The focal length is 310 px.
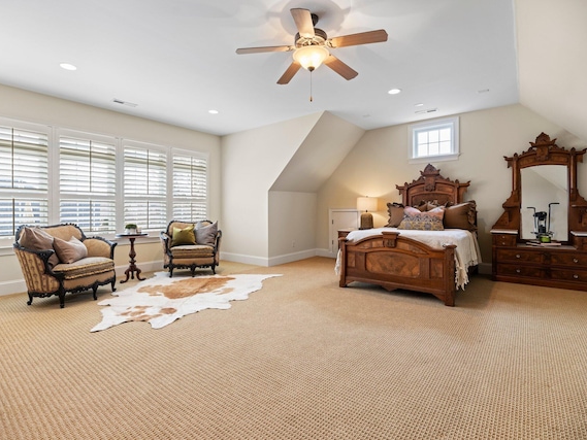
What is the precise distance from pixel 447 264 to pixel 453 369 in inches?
65.8

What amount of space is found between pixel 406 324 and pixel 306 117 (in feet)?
12.7

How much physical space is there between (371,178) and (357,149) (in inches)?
29.2

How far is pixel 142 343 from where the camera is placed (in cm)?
254

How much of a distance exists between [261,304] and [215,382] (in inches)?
64.8

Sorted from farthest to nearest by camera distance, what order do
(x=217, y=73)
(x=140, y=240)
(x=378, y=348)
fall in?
(x=140, y=240), (x=217, y=73), (x=378, y=348)

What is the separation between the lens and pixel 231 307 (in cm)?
349

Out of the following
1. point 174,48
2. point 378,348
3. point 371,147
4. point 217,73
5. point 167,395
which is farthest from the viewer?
point 371,147

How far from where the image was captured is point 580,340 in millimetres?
2685

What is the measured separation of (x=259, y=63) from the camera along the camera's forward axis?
3.49 metres

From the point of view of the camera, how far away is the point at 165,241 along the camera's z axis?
508 centimetres

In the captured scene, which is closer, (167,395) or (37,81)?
(167,395)

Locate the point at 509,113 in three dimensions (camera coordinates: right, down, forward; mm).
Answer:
(3551, -1756, 5225)

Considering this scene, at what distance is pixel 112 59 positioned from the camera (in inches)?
131

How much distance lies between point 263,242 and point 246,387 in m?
4.34

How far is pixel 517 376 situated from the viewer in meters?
2.10

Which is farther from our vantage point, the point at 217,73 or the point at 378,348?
the point at 217,73

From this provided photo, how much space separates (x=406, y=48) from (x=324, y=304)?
293 cm

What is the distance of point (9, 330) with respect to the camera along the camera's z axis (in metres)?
2.80

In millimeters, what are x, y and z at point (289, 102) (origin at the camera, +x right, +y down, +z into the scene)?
(-73, -1833, 4801)

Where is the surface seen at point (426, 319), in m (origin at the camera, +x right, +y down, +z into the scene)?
(1.34, 1.01, 3.17)

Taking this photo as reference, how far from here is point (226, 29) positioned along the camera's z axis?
2830mm

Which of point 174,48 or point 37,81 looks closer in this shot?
point 174,48
